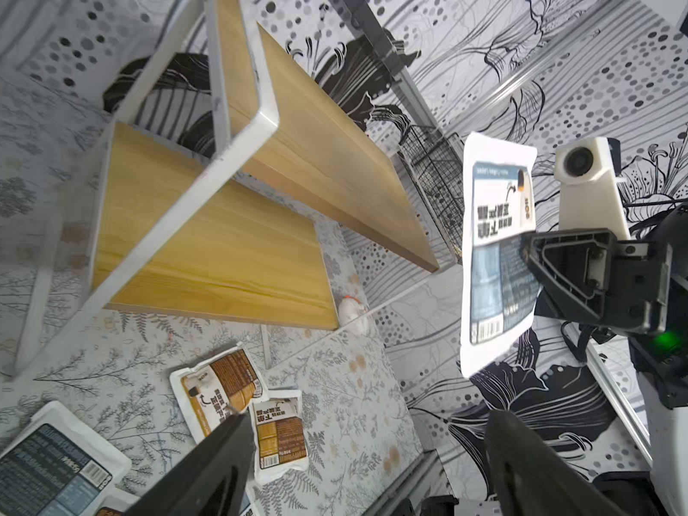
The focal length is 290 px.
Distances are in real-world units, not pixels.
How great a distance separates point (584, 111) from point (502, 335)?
2.643ft

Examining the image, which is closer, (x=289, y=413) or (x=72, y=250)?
(x=72, y=250)

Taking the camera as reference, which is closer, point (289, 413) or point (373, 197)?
point (373, 197)

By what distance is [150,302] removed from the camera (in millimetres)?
259

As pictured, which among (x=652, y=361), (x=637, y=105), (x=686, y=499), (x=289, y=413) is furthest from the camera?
(x=637, y=105)

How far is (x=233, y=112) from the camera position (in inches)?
6.43

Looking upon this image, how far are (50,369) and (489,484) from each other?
89.1cm

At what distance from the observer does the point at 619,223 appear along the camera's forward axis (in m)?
0.209

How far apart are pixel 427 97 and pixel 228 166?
0.744 meters

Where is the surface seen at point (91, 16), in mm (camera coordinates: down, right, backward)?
(-315, -350, -435)

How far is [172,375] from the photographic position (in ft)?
1.268

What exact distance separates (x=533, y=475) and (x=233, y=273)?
1.069 feet

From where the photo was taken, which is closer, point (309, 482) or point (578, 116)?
point (309, 482)

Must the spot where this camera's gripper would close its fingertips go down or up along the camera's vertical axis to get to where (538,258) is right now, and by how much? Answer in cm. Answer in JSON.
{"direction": "up", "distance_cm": 5.1}

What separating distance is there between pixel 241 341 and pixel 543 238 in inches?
18.10

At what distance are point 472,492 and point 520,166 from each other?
0.872 meters

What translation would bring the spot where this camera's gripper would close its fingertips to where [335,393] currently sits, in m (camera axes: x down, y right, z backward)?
(0.211, -0.022, -0.506)

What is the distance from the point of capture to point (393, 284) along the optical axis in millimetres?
921

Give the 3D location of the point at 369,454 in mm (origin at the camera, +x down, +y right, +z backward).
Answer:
(375, 54, -588)

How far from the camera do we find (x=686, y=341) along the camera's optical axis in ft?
0.748

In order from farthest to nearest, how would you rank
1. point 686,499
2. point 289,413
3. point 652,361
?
point 289,413 > point 686,499 > point 652,361

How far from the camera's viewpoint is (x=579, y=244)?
19.8cm

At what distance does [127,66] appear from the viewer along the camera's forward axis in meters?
0.496

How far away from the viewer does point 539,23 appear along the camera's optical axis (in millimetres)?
684

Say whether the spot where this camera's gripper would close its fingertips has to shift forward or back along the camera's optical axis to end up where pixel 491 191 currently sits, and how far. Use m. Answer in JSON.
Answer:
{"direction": "forward", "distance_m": 0.055}

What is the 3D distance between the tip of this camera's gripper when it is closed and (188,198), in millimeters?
143

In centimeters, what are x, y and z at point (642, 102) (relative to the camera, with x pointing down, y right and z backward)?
(-33.0, 67.7, -61.1)
